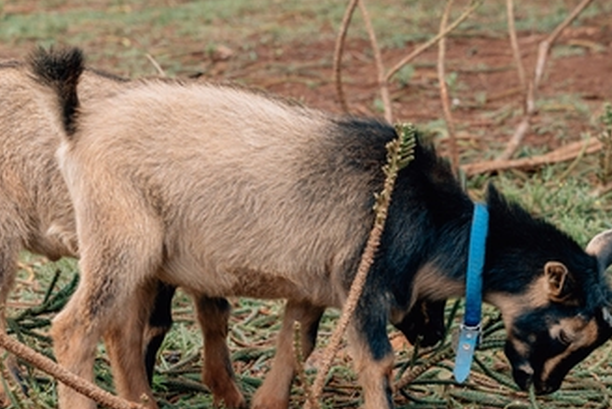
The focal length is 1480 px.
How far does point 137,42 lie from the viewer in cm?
1136

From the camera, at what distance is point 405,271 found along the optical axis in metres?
5.10

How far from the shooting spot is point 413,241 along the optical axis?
16.6 ft

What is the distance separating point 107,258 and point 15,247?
0.51 meters

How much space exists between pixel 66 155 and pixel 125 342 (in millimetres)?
689

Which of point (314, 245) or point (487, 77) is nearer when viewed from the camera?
point (314, 245)

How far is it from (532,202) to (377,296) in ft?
8.40

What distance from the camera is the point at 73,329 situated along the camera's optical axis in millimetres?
4961

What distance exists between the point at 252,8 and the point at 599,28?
3070mm

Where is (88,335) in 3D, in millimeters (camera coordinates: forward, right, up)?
(4968, -732, -439)

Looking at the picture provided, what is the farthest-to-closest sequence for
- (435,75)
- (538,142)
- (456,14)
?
(456,14) → (435,75) → (538,142)

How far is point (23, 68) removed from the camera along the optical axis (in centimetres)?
549

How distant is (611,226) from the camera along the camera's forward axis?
285 inches

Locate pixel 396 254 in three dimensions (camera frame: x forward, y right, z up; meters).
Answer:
(5.03, 0.31, -0.17)

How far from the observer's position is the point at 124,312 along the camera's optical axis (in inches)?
199

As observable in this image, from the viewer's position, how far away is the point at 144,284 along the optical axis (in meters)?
5.22

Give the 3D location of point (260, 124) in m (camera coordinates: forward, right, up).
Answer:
(5.23, -0.16, 0.28)

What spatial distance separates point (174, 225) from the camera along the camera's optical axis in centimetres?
508

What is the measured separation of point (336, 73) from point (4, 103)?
2.27 m

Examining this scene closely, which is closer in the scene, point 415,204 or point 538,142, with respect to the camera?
point 415,204

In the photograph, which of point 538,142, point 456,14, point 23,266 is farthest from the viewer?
point 456,14

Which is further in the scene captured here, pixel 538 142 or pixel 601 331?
pixel 538 142

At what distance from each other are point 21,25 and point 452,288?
7478 mm
